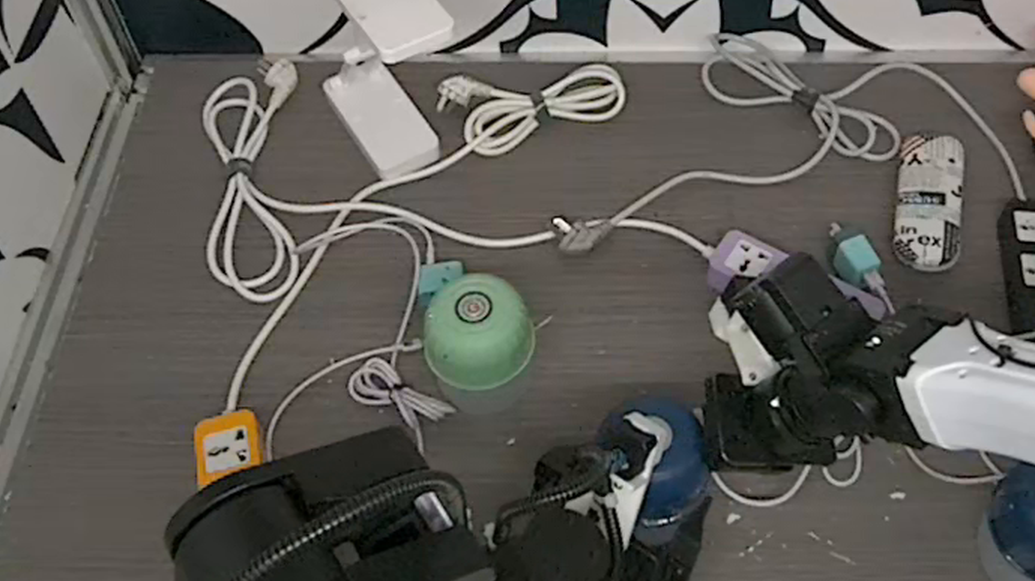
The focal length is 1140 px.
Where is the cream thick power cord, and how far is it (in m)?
(580, 234), 1.049 m
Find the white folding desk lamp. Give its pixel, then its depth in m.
(392, 18), 0.910 m
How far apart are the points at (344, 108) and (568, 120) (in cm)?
22.6
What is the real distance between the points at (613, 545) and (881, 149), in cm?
53.6
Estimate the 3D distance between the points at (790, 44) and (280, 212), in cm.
56.7
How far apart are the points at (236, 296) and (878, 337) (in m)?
0.602
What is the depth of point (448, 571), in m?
0.523
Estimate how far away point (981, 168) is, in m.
1.131
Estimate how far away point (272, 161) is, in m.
1.138
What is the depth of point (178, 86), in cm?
120.9
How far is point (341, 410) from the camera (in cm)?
96.4
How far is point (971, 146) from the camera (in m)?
1.144
